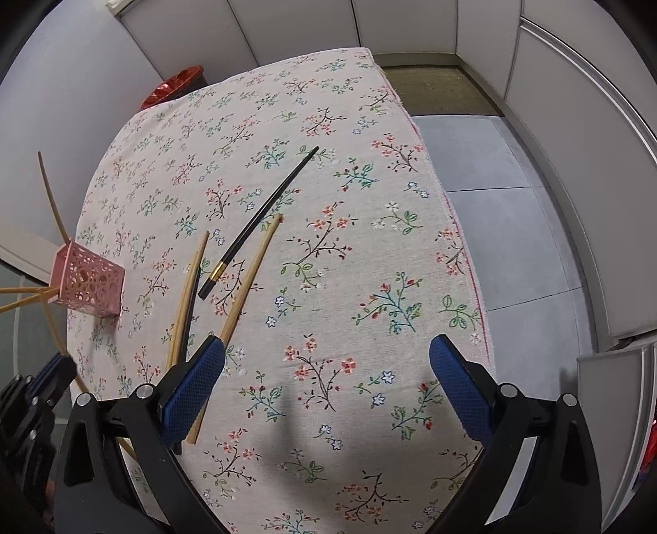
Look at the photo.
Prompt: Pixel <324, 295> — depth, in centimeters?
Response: It's 19.7 centimeters away.

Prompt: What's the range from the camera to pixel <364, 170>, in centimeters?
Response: Roughly 23.1 centimeters.

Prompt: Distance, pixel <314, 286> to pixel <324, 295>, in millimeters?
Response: They're about 11 millimeters apart.

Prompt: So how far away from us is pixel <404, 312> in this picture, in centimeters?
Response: Approximately 17.7 centimeters.

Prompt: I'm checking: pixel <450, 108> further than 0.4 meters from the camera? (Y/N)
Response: Y

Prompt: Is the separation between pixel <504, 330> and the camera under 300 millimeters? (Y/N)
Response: N

